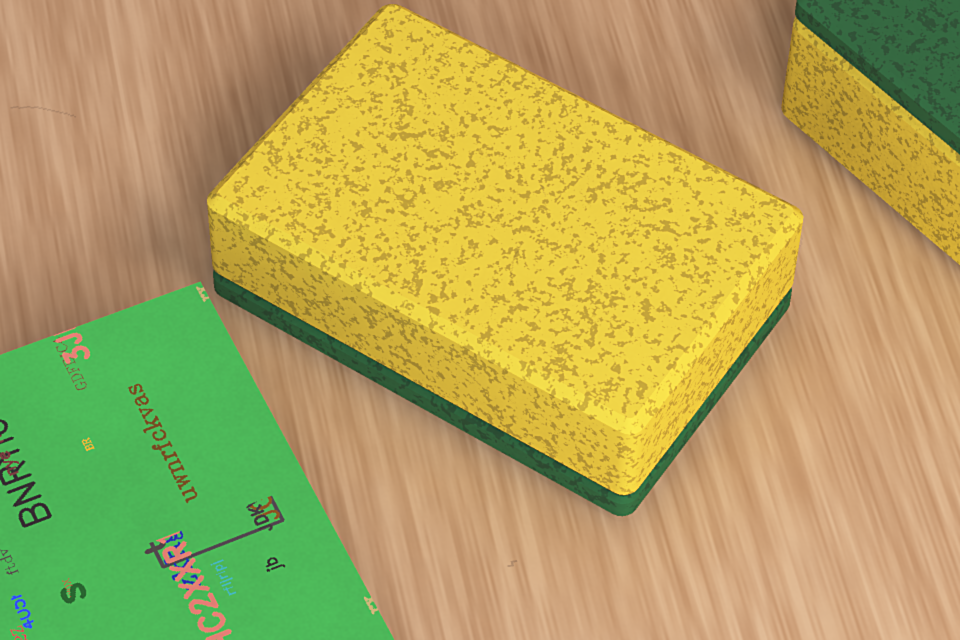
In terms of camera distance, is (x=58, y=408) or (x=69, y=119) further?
(x=69, y=119)

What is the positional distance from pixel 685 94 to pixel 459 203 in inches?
2.93

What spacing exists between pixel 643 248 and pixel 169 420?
0.091 metres

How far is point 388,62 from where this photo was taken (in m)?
0.605

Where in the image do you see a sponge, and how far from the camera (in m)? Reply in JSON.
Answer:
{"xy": [505, 255], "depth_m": 0.579}

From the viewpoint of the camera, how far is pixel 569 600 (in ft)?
1.868

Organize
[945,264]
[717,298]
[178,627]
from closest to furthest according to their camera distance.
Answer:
[178,627], [717,298], [945,264]

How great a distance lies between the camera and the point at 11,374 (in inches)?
22.40

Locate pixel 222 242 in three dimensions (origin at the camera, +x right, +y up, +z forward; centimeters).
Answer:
(-4.7, 1.4, 59.2)

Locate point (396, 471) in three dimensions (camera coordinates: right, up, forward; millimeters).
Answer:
(-15, -28, 585)

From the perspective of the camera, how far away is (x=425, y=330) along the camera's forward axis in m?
0.572

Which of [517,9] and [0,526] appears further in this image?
[517,9]

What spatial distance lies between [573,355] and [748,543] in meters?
0.048

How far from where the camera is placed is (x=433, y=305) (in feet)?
1.875

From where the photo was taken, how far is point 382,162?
0.591m

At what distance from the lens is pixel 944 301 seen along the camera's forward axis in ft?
2.003

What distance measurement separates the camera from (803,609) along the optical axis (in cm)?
56.9

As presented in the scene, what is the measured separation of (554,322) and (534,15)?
0.103 m
